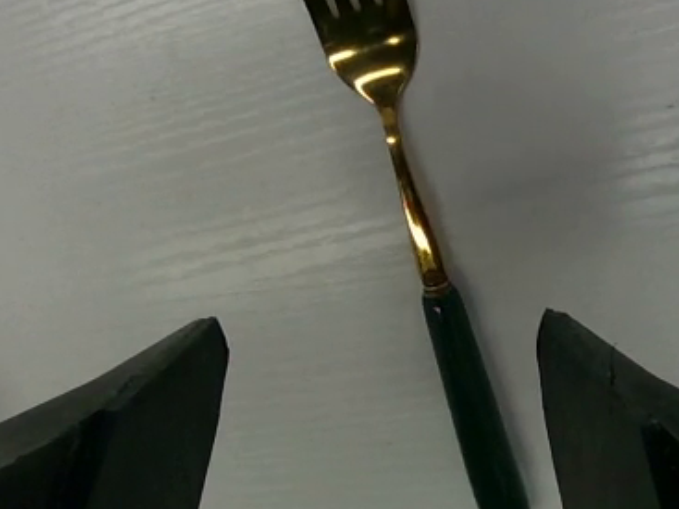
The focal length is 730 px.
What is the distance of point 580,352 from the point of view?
0.115 meters

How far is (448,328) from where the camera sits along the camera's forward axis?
7.74 inches

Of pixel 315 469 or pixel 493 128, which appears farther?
pixel 315 469

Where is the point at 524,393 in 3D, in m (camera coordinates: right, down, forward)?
(0.053, 0.040, 0.207)

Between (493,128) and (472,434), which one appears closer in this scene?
(493,128)

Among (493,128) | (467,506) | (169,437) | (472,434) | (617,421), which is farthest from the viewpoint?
(467,506)

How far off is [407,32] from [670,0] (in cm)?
6.1

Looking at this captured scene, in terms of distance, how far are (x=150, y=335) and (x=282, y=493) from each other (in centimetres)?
6.7

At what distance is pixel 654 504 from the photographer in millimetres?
77

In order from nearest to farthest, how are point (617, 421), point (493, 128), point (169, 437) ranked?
1. point (617, 421)
2. point (169, 437)
3. point (493, 128)

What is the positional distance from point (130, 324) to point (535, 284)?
0.400 feet

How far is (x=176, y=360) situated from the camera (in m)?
0.120

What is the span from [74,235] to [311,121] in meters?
0.082

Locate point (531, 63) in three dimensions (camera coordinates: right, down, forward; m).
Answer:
(0.046, -0.046, 0.172)

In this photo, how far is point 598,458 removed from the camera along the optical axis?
100mm

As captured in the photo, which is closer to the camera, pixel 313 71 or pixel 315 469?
pixel 313 71

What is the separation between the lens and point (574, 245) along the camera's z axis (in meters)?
0.187

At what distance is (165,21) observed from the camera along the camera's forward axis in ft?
0.621

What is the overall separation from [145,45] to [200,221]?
0.049 m

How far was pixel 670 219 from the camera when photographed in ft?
0.585

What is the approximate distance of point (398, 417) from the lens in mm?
220

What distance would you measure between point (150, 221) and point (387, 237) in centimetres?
6.8

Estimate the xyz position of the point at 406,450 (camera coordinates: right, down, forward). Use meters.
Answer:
(0.021, 0.060, 0.224)
